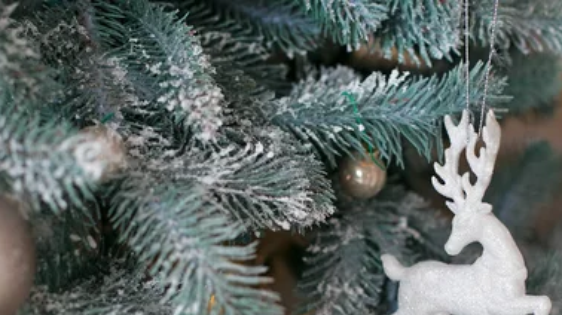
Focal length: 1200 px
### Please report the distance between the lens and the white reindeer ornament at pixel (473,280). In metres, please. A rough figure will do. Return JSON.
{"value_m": 0.54}

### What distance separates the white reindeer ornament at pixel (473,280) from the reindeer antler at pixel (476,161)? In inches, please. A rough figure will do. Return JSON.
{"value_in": 2}

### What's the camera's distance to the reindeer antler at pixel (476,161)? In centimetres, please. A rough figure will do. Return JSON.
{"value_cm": 53}

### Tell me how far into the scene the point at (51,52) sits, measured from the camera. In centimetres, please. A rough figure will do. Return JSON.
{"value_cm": 53}

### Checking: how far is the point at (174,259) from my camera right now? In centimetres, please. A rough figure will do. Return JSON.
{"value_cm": 48}

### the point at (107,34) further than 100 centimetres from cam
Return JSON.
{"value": false}

